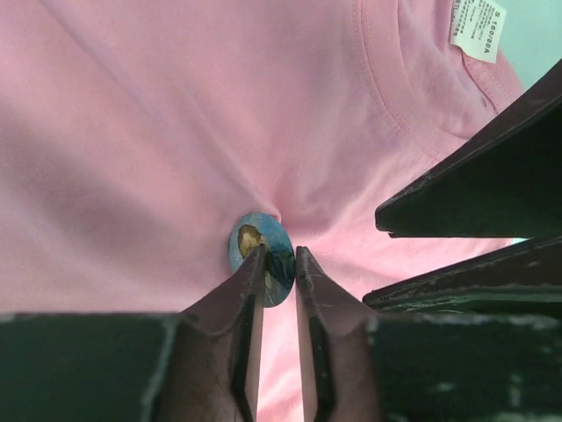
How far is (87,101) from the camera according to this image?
0.135 m

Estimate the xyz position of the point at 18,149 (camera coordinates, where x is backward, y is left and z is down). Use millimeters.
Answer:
(-131, 103, -25)

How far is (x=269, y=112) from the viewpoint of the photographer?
6.28 inches

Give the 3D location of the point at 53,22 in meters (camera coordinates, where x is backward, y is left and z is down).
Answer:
(-0.126, 0.086, -0.071)

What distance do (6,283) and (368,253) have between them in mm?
171

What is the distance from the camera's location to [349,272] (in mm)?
194

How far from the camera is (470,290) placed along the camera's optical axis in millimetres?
84

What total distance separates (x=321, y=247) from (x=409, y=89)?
0.313 feet

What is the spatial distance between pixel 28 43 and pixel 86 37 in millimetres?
20

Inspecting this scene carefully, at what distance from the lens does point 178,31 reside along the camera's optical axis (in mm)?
140

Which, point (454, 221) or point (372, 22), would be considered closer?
point (454, 221)

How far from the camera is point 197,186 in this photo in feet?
0.513

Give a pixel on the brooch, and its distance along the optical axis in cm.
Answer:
(273, 238), 14.8 cm

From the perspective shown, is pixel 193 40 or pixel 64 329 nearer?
pixel 64 329

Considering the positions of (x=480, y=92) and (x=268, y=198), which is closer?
(x=268, y=198)

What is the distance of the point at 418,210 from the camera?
12.8 centimetres

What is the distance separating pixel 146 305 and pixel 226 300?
0.090 meters

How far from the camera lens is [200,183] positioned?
15.6 centimetres
